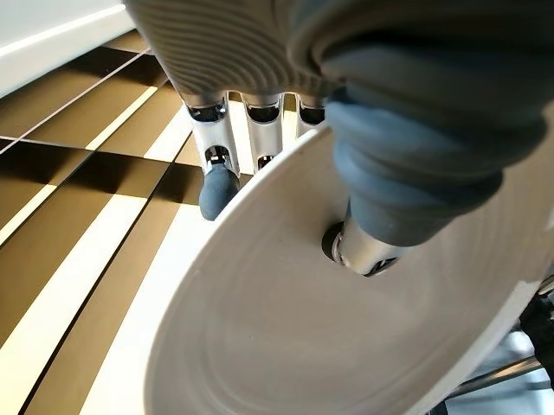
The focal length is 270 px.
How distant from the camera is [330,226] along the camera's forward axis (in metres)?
0.114

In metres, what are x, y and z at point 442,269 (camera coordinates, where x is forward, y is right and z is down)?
(0.171, 0.100, 0.029)

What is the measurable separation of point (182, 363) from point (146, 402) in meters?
0.016

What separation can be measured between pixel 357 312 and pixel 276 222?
102 mm

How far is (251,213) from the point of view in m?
0.085

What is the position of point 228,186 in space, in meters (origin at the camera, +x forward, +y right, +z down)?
(0.121, -0.024, -0.017)

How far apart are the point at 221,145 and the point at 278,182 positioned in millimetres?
55

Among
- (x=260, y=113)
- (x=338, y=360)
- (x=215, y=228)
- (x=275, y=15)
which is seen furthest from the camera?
(x=338, y=360)

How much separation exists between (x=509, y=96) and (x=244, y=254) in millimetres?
79

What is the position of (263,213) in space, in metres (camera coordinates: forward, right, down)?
(0.089, -0.006, -0.003)

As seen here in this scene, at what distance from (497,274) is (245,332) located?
6.35 inches

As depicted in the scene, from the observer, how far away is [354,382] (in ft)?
0.604

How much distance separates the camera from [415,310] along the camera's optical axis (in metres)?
0.181

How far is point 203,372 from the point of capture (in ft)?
0.388

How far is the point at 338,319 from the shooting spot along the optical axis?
0.164 m

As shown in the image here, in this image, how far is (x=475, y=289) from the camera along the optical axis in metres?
0.178

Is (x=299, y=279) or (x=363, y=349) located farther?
(x=363, y=349)

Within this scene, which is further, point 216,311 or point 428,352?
point 428,352

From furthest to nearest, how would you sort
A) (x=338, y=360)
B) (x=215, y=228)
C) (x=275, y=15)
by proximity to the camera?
(x=338, y=360) → (x=215, y=228) → (x=275, y=15)

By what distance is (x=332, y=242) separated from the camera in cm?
11.7

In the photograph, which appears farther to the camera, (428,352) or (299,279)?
(428,352)

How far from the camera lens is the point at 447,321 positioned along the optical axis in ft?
0.611

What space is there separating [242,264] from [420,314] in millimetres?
143
